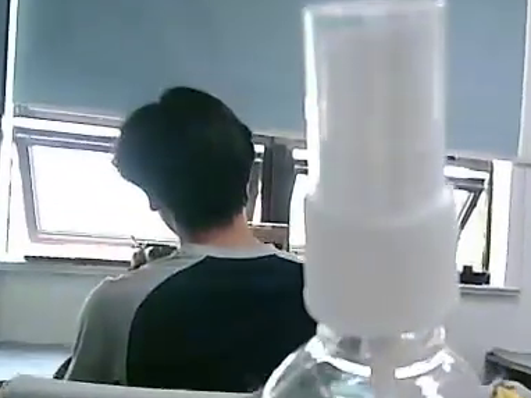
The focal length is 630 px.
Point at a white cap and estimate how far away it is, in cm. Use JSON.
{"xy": [380, 210], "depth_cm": 9.2}
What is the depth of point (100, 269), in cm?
238.3
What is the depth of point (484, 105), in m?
2.84
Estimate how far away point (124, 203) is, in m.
2.47
